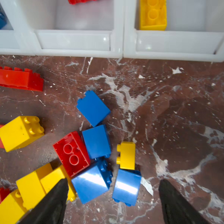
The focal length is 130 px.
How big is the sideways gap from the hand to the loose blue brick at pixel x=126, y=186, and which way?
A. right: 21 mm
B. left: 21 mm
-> A
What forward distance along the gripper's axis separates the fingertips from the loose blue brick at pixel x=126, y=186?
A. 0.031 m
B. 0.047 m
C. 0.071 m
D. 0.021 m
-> B
